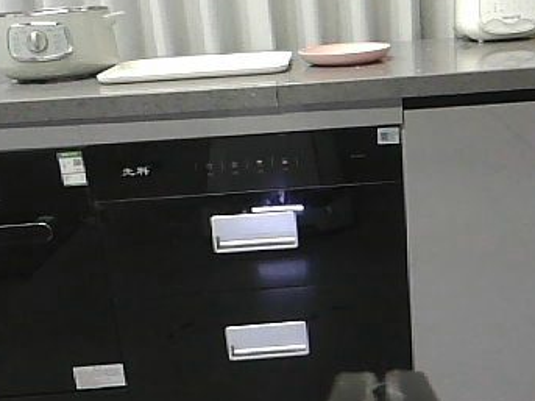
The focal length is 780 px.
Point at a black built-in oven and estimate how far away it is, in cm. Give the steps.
Location: (259, 245)
Endpoints: (114, 290), (406, 266)
Apparent size = √((406 - 114)² + (290 - 266)²) = 293 px
True size ≈ 57.1 cm
Depth = focal length × true size / apparent size = 780 × 57.1 / 293 = 152.0 cm
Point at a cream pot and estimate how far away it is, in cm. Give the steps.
Location: (47, 42)
Endpoints: (47, 8), (53, 78)
Apparent size = √((53 - 47)² + (78 - 8)²) = 70 px
True size ≈ 13.9 cm
Depth = focal length × true size / apparent size = 780 × 13.9 / 70 = 154.9 cm
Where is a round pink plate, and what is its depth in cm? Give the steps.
Location: (339, 53)
Endpoints: (298, 53), (386, 53)
Apparent size = 386 - 298 = 88 px
True size ≈ 17.9 cm
Depth = focal length × true size / apparent size = 780 × 17.9 / 88 = 158.7 cm
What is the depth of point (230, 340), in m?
1.571
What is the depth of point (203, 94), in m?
1.379
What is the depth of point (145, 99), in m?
1.378
